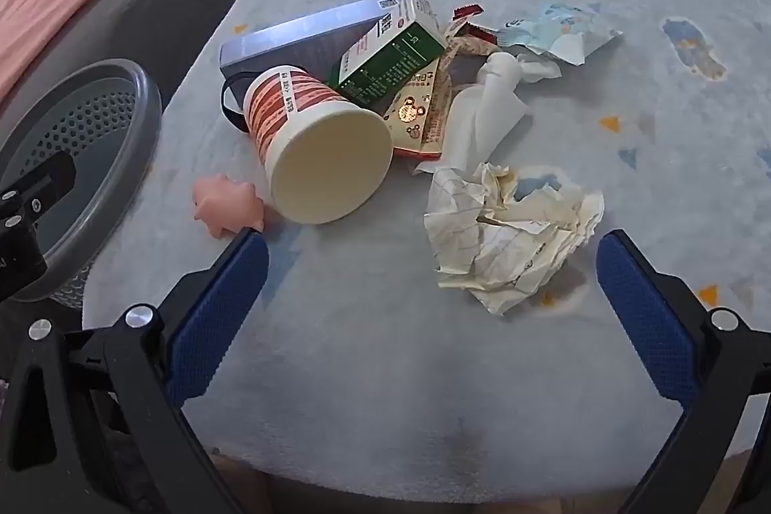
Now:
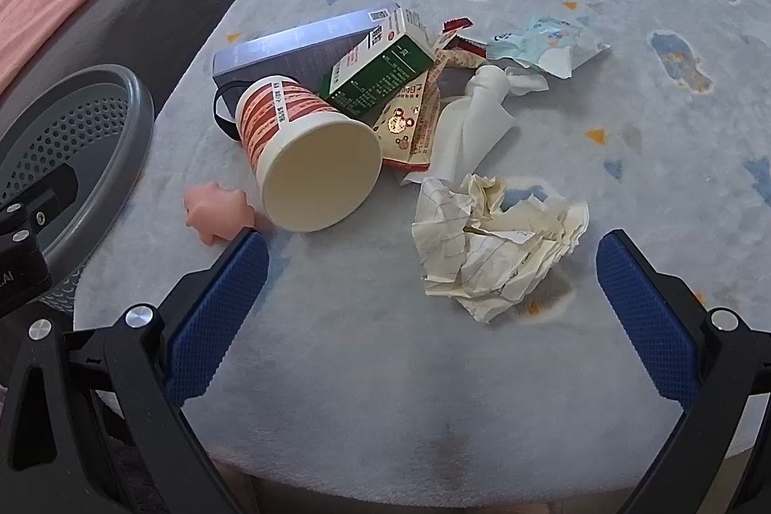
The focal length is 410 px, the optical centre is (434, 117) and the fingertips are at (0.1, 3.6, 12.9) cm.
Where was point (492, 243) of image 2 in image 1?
[507, 234]
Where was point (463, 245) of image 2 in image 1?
[476, 236]
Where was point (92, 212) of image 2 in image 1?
[101, 206]
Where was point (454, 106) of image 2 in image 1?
[466, 94]
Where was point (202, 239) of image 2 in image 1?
[210, 232]
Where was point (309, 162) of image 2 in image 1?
[318, 152]
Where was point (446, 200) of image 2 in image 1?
[459, 189]
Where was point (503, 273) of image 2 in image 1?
[518, 265]
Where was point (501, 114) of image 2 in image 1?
[513, 102]
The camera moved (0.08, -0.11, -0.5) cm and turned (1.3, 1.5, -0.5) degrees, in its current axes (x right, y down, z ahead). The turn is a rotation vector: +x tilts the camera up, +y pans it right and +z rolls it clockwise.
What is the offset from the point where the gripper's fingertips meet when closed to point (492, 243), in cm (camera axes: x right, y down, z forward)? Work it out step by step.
Match in image 1: (507, 234)
Lens distortion: small
Without the rotation = (507, 234) rotated by (-1.3, -1.5, 0.5) degrees = (495, 244)
Shift in x = 495 − 492 = 3 px, too small to triangulate
Estimated depth ≈ 18.2 cm
Right of the camera ≈ 2.7 cm
Down from the camera ≈ 5.8 cm
From the fingertips = (right, down, depth) − fingertips = (2.7, 5.8, 18.2) − (0.1, 3.6, 12.9) = (2.6, 2.2, 5.3) cm
Would closing now pinch that exact spot? no
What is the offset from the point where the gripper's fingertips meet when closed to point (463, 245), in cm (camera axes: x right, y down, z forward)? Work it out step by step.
Match in image 1: (476, 236)
Lens distortion: small
Without the rotation = (476, 236) rotated by (-1.3, -1.5, 0.5) degrees = (464, 246)
Shift in x = 464 − 463 = 1 px, too small to triangulate
Estimated depth ≈ 18.0 cm
Right of the camera ≈ 1.3 cm
Down from the camera ≈ 5.8 cm
From the fingertips = (right, down, depth) − fingertips = (1.3, 5.8, 18.0) − (0.1, 3.6, 12.9) = (1.2, 2.2, 5.1) cm
Would closing now pinch that exact spot? no
